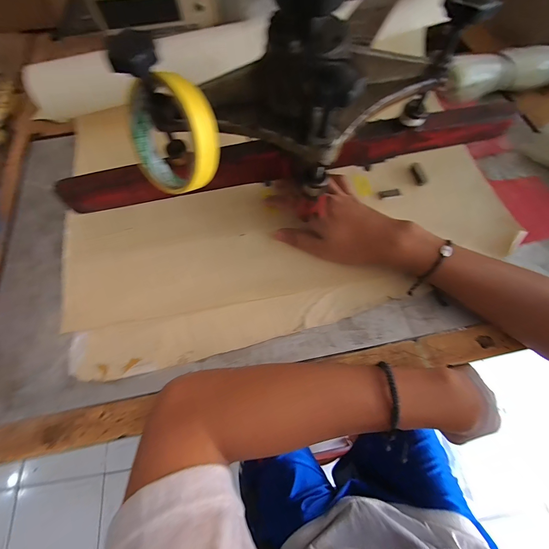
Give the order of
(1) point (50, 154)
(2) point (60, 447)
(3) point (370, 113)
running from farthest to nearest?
(1) point (50, 154)
(2) point (60, 447)
(3) point (370, 113)

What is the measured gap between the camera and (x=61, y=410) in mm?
271

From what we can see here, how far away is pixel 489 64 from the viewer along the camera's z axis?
41.2 cm

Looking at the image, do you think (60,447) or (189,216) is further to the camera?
(189,216)

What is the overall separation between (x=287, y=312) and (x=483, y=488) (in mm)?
1417

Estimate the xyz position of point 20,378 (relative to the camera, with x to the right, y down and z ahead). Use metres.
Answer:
(-0.259, 0.106, 0.283)

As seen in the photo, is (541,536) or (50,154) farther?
(541,536)

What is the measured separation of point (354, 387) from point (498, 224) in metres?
0.276

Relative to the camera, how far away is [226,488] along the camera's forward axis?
0.191m

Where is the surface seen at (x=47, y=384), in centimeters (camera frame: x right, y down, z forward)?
(-22.9, 11.1, 27.9)

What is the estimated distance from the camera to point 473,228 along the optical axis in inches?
13.90

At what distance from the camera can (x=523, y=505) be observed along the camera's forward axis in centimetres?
103.7

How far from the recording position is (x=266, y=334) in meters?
0.295

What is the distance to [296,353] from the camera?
289 millimetres

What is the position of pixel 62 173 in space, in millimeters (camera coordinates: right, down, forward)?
(-308, -147, 403)

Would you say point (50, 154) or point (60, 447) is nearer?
point (60, 447)

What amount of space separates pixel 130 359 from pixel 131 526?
0.515 ft

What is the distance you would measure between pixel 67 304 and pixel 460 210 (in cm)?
49.9

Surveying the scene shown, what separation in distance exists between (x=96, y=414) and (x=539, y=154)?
64.0 cm

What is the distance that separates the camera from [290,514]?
42.6 centimetres

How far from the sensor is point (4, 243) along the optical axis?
34.8 centimetres

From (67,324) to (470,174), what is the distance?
1.755ft

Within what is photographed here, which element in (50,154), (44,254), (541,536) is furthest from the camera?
(541,536)
